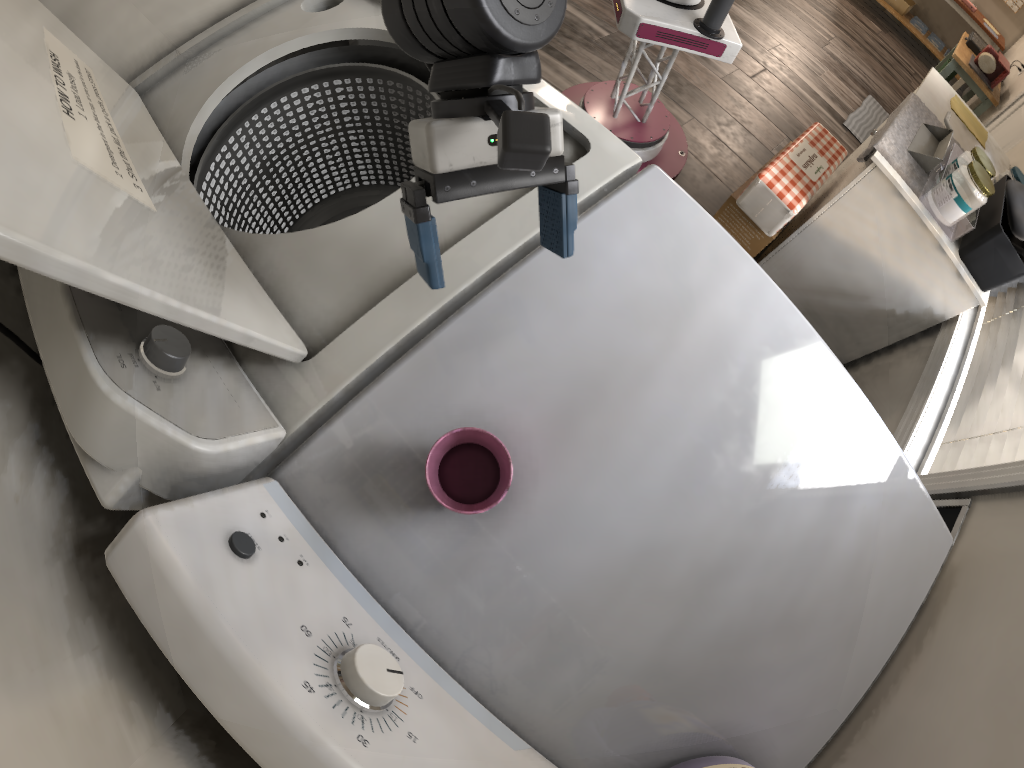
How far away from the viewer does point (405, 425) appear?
430 mm

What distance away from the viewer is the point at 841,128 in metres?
1.864

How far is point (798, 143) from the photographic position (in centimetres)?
118.5

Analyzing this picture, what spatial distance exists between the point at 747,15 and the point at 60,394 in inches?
131.65

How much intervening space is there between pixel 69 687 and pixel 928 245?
5.310 feet

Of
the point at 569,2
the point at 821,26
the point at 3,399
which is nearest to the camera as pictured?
the point at 3,399

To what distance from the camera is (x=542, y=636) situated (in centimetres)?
39.7

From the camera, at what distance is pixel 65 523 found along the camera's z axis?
303mm

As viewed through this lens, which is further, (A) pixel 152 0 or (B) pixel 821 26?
(B) pixel 821 26

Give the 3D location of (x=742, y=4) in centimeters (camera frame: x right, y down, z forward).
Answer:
(142.1, -234.0, 206.4)

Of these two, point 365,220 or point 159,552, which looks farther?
point 365,220

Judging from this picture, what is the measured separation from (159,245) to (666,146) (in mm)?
1784

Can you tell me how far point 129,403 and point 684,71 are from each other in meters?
2.383

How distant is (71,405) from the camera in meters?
0.263

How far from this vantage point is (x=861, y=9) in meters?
2.388

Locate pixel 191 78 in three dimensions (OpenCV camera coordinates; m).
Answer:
(-0.506, -0.482, 0.530)

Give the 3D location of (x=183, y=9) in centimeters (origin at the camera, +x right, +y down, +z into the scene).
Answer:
(-53.8, -61.4, 48.2)

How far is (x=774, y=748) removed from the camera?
378mm

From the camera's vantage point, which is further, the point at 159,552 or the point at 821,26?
the point at 821,26

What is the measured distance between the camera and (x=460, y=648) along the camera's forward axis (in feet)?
1.273

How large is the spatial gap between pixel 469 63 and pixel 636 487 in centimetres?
37.7

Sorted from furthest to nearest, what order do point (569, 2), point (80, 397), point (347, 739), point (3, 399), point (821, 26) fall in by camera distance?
point (821, 26), point (569, 2), point (3, 399), point (80, 397), point (347, 739)

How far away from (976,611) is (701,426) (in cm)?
50.8
